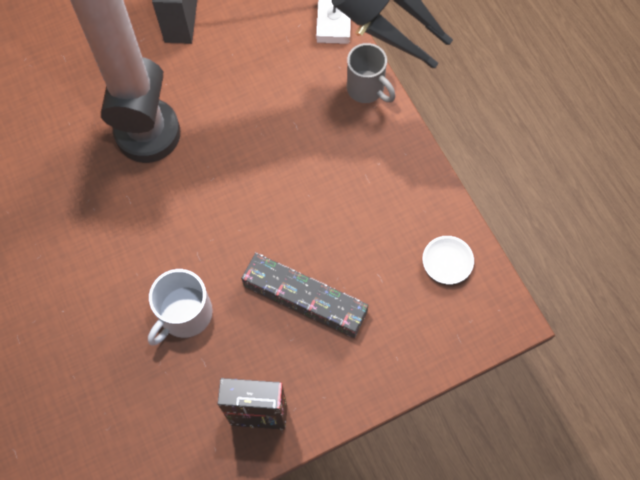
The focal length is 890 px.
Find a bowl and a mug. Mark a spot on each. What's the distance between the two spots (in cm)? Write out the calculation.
Bowl: at (448, 259), depth ≈ 144.9 cm
Mug: at (179, 305), depth ≈ 142.6 cm
Offset across the image ≈ 44.0 cm
Depth offset = 144.9 − 142.6 = 2.3 cm
Total distance = √(offset across the image² + depth offset²) = √(44.0² + 2.3²) = 44.1 cm
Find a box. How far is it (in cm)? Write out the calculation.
Position in the image: (305, 295)
Edge pixels: (247, 267), (362, 322)
Size in the image = √((362 − 247)² + (322 − 267)²) = 127 px
Actual size ≈ 20.1 cm
Depth = focal length × actual size / size in the image = 890 × 20.1 / 127 = 140.9 cm
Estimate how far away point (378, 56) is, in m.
1.522
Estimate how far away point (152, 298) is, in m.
1.356
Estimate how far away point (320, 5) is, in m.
1.605
